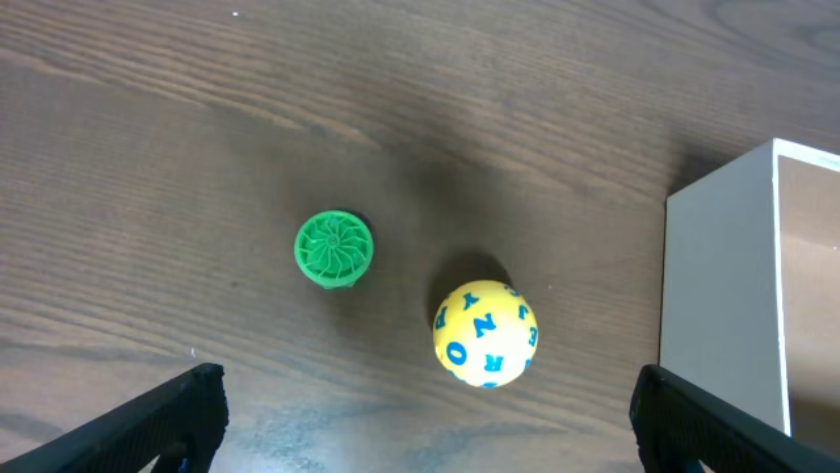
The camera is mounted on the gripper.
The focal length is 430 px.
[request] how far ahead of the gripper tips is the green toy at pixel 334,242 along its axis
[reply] 18.3 centimeters
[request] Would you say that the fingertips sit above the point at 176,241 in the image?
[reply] Nope
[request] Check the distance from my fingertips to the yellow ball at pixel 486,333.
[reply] 15.4 centimeters
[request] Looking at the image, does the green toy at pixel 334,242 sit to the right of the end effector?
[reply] Nope
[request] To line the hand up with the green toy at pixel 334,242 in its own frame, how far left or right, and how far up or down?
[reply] 5.9 centimeters left / 5.6 centimeters down
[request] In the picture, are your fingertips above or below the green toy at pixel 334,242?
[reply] Below
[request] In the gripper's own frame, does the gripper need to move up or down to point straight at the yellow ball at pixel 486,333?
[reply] Down
